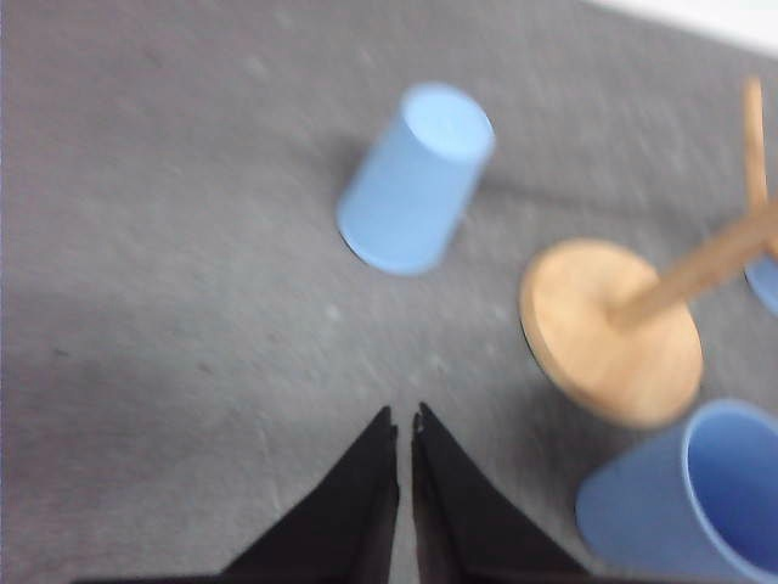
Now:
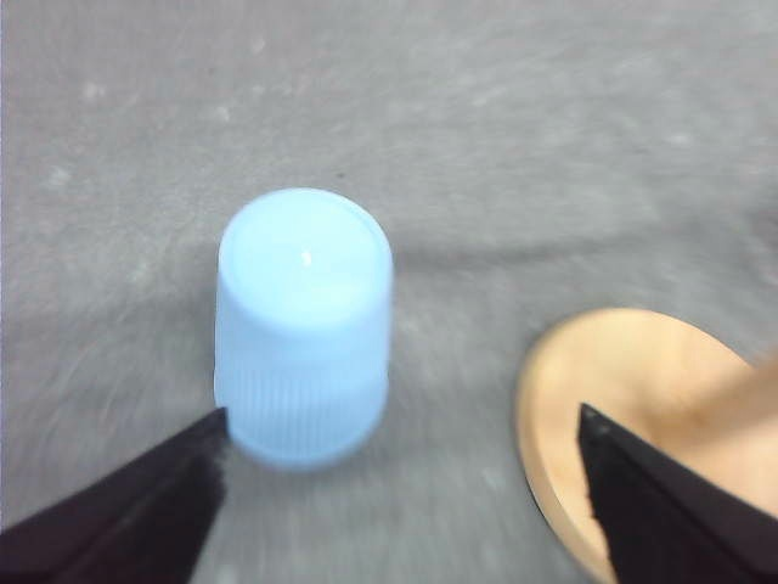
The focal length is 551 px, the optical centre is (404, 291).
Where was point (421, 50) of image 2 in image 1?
[507, 54]
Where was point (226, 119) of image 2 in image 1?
[368, 62]
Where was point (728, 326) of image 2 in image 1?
hidden
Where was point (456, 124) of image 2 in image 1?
[521, 108]
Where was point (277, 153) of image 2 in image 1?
[398, 92]
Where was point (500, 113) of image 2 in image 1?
[553, 110]
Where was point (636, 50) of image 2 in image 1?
[661, 96]
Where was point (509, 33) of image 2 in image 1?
[572, 60]
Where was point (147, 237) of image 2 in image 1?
[310, 118]
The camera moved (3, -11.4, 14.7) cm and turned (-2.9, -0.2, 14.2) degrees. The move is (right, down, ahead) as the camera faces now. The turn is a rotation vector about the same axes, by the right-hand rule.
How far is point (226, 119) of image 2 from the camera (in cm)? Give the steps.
Match in image 1: (368, 62)
Lens distortion: small
Without the rotation = (368, 62) rotated by (2.9, 0.2, -14.2) degrees = (309, 45)
Parallax in x = 309 - 226 = 83 px
Pixels from centre = 309 - 404 = -95 px
Depth = (focal length · move right - pixels from centre · move ahead) / parallax = (551 · 3 - (-95) · 14.7) / 83 = (1653 - (-1396.5)) / 83 = 3049.5 / 83 = 36.7 cm
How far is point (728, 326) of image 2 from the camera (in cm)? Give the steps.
Match in image 1: hidden, so can't triangulate
Depth by eye ≈ 34.2 cm
